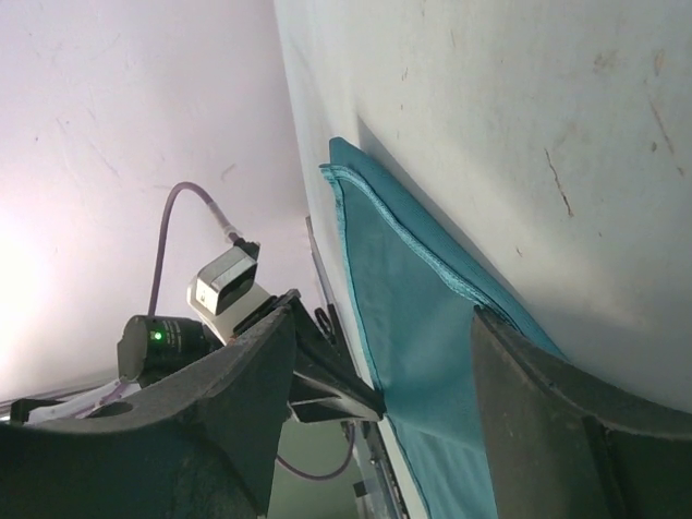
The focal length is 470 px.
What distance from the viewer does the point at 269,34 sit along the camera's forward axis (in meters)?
0.658

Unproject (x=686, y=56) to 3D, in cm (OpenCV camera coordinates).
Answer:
(4.5, -2.7, 5.7)

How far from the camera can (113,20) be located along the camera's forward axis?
0.612m

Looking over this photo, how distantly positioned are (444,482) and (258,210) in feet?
2.140

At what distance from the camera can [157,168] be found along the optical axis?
0.750 m

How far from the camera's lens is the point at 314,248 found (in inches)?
33.45

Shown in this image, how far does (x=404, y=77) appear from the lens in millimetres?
169

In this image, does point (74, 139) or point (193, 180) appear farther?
point (193, 180)

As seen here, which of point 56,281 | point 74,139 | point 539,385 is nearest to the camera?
point 539,385

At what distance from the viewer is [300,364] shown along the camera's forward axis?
14.87 inches

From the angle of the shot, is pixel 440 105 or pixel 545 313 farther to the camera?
pixel 440 105

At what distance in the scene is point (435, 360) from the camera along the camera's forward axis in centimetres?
20.5

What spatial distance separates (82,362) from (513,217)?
3.430 ft

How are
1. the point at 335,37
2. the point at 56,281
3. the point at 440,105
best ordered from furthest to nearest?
1. the point at 56,281
2. the point at 335,37
3. the point at 440,105

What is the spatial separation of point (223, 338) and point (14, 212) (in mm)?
552

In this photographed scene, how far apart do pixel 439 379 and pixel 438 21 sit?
14.5 centimetres

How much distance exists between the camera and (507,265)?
0.122m

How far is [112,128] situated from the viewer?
0.696 meters

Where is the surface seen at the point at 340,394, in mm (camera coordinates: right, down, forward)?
(-4, 105, 369)

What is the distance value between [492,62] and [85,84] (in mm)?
691

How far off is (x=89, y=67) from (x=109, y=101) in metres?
0.049

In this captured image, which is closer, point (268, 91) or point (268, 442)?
point (268, 442)

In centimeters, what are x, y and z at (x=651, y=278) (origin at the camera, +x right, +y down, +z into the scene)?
(5.0, 0.3, 7.2)
